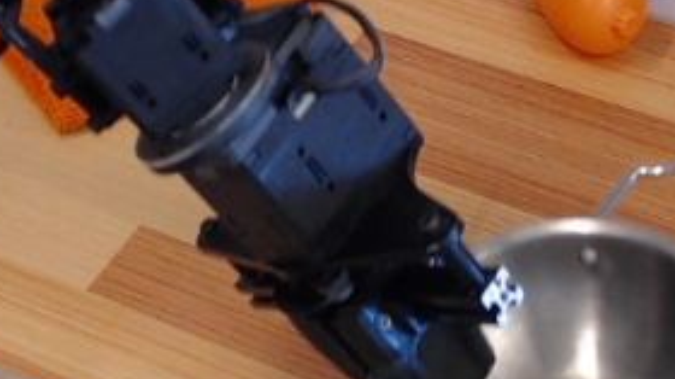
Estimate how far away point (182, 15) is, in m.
0.324
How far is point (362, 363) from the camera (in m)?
0.382
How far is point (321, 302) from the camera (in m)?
0.374
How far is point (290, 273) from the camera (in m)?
0.356
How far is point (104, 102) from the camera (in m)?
0.337
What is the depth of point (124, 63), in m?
0.323
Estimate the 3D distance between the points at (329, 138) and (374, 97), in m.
0.017
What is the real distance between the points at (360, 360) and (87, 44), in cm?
11.4
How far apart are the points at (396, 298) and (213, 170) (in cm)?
5.3
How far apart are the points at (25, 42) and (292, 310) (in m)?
0.099
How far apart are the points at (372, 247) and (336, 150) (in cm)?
2.6
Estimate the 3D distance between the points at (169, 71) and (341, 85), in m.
0.045
